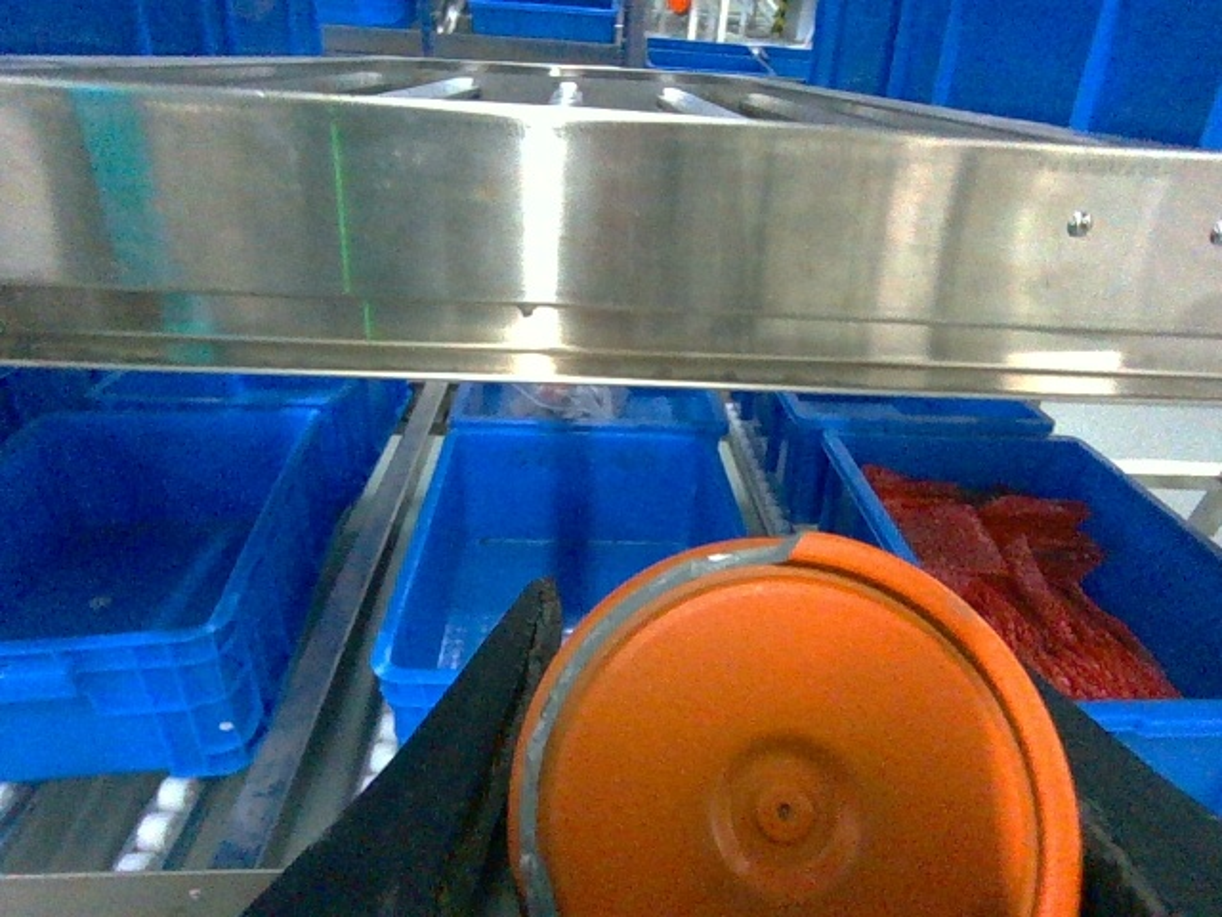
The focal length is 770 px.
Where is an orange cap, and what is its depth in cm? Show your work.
Pixel: (791, 734)
Opposite edges: (522, 724), (1053, 724)
Size in pixels = 1053 − 522 = 531 px
Actual size ≈ 4.4 cm
Distance from the camera = focal length × actual size ÷ size in pixels = 770 × 4.4 ÷ 531 = 6.4 cm
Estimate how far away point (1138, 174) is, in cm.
28.5
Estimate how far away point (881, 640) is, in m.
0.062
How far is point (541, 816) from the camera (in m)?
0.063
